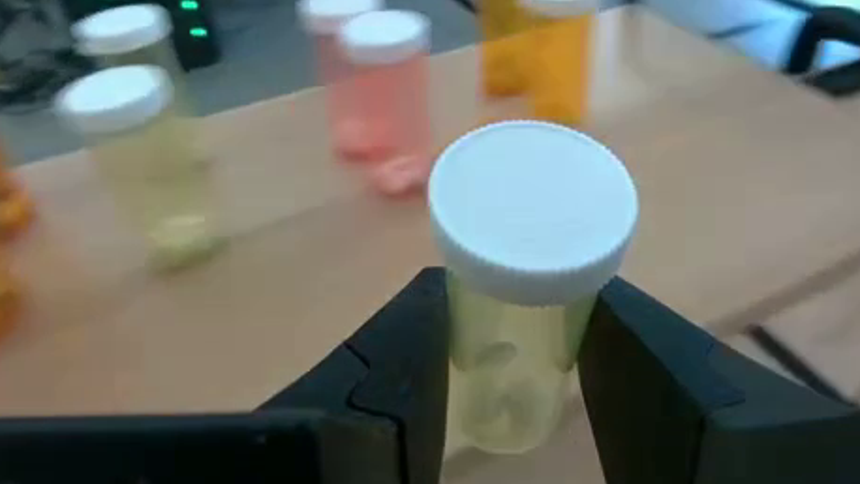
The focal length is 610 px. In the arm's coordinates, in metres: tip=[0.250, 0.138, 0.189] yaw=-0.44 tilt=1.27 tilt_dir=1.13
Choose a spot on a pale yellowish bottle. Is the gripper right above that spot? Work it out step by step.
Pale yellowish bottle: at (524, 297)
Spot straight below the gripper: (507, 295)
Offset right in the picture ~ -0.001 m
Offset up in the picture ~ -0.022 m
Picture right, in the arm's axes = (cos(yaw), sin(yaw)) = (cos(-0.44), sin(-0.44)) = (0.905, -0.426)
Picture up, in the arm's axes = (-sin(yaw), cos(yaw)) = (0.426, 0.905)
Move = offset right * picture right + offset up * picture up = -0.001 * (0.905, -0.426) + (-0.022) * (0.426, 0.905) = (-0.010, -0.019) m
Target = tip + move = (0.250, 0.138) + (-0.010, -0.019) = (0.240, 0.119) m
Length of the move = sqrt((-0.010)**2 + (-0.019)**2) = 0.021 m
Lined up (within 0.02 m)? 0.021 >= 0.02, so no
